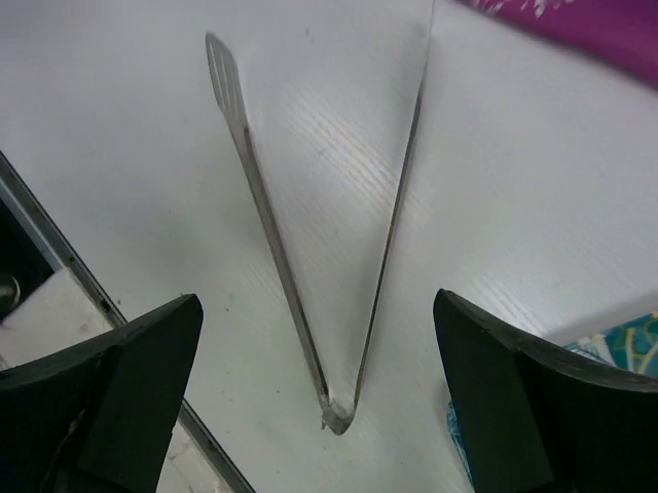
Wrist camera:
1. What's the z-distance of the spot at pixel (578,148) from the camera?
25.1cm
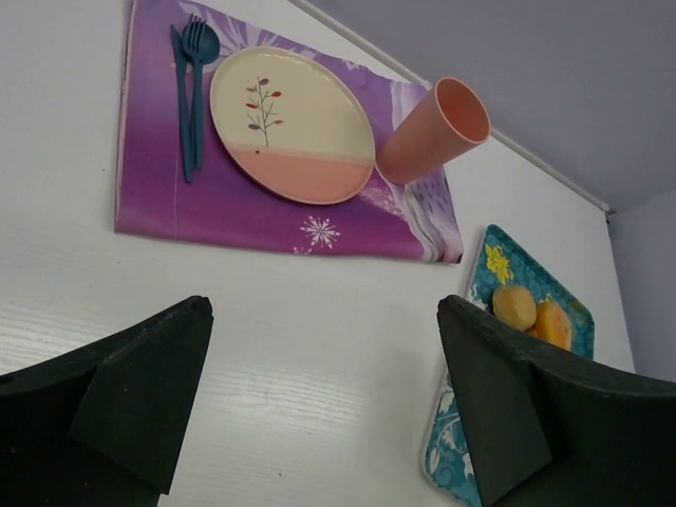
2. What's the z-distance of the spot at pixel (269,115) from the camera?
46.3cm
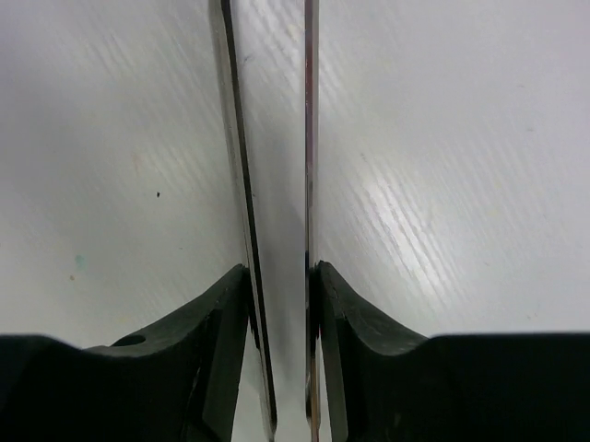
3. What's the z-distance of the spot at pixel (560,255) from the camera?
16.6cm
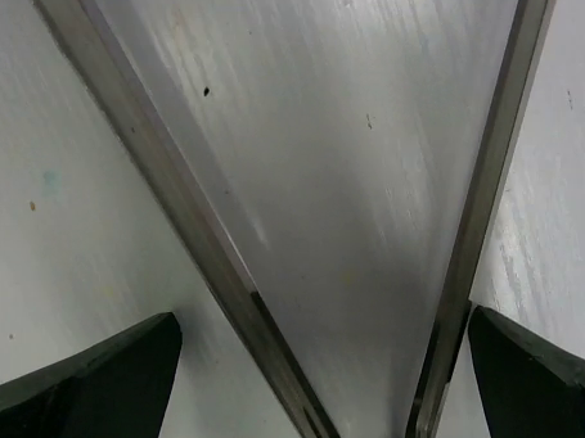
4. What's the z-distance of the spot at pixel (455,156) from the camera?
12.7cm
